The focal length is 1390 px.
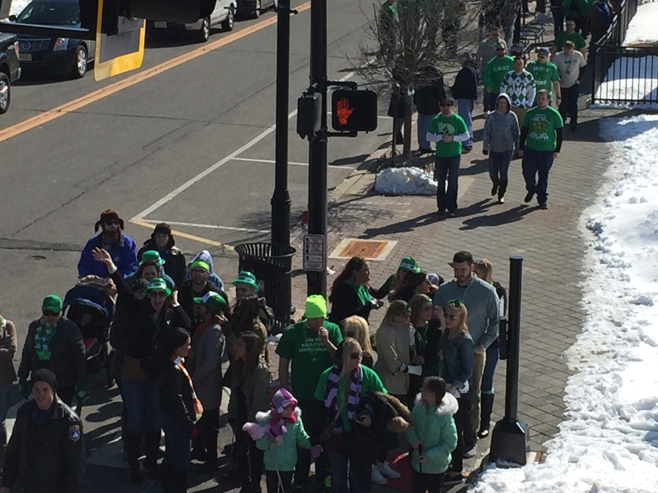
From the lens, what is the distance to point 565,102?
22396 mm

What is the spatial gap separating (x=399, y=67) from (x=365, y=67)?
1635mm

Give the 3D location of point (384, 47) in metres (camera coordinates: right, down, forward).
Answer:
(0.80, -2.87, 20.02)

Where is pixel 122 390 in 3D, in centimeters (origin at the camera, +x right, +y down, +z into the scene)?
(-152, 106, 1035)

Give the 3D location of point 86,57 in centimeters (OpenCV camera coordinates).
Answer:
(-487, -381, 2815)

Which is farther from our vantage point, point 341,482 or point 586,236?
point 586,236

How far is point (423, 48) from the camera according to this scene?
19.9 meters

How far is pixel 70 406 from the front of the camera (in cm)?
1087

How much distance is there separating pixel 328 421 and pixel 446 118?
841cm

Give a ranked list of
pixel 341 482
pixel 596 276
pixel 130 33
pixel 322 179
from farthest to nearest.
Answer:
pixel 596 276, pixel 322 179, pixel 341 482, pixel 130 33

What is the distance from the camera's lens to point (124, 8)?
4694 mm

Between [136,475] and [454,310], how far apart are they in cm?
267

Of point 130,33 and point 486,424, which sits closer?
point 130,33

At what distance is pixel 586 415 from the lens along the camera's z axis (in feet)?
37.3

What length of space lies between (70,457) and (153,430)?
5.98 ft

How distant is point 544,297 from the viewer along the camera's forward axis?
1456cm

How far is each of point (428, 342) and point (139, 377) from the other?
219 cm

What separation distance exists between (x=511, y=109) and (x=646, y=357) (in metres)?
7.75

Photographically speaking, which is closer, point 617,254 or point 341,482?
point 341,482

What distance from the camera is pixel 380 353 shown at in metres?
10.6

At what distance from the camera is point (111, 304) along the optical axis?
12574mm

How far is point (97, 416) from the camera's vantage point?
11.8 meters

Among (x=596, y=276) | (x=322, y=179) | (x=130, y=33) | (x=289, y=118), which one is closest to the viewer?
(x=130, y=33)
